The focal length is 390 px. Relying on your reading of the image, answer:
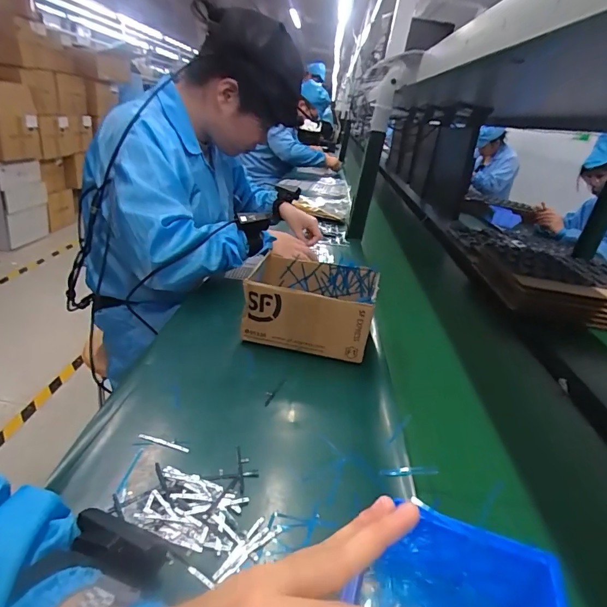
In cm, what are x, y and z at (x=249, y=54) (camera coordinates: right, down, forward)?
(-10.0, -46.3, 73.5)

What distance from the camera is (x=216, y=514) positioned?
0.358 metres

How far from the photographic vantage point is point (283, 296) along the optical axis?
580 mm

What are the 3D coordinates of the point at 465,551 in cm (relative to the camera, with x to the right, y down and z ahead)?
(12.4, 18.9, 30.2)

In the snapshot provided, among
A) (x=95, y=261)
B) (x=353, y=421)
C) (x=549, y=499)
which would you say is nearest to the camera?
(x=353, y=421)

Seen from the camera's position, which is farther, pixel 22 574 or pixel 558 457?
pixel 558 457

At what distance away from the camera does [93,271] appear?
87.6 centimetres

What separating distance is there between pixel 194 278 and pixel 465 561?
22.98 inches

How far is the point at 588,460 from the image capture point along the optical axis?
0.559 m

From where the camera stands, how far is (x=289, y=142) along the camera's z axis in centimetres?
226.7

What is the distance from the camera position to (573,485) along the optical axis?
0.555 meters

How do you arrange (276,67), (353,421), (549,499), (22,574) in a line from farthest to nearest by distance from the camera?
1. (276,67)
2. (549,499)
3. (353,421)
4. (22,574)

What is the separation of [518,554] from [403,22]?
1.677 metres

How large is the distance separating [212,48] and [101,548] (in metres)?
0.833

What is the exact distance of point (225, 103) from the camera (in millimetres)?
779

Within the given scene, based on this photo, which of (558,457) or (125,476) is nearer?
(125,476)

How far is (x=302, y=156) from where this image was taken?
236.9 centimetres

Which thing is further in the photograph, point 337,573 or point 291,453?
point 291,453

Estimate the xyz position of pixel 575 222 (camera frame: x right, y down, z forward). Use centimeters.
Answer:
(120.9, -36.1, 175.6)

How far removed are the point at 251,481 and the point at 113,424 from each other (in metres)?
0.174

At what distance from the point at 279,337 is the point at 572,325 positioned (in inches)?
26.65

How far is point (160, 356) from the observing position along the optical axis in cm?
59.5

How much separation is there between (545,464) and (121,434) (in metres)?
0.595
